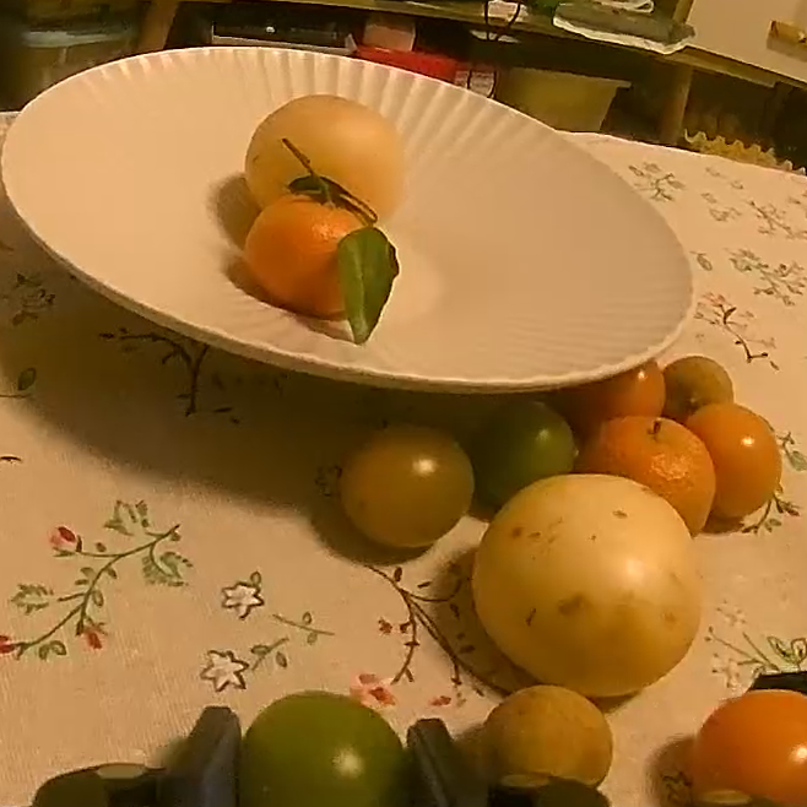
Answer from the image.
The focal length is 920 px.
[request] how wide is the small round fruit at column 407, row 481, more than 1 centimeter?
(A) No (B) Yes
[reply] B
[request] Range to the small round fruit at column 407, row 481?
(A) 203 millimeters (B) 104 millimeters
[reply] A
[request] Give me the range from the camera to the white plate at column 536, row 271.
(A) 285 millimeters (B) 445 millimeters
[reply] A
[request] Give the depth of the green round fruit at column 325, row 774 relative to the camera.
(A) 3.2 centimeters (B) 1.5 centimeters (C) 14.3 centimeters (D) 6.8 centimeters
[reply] C
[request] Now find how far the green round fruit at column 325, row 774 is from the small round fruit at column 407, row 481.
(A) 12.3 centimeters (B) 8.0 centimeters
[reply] B
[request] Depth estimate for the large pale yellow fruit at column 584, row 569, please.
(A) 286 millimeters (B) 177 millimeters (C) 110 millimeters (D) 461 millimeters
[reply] B
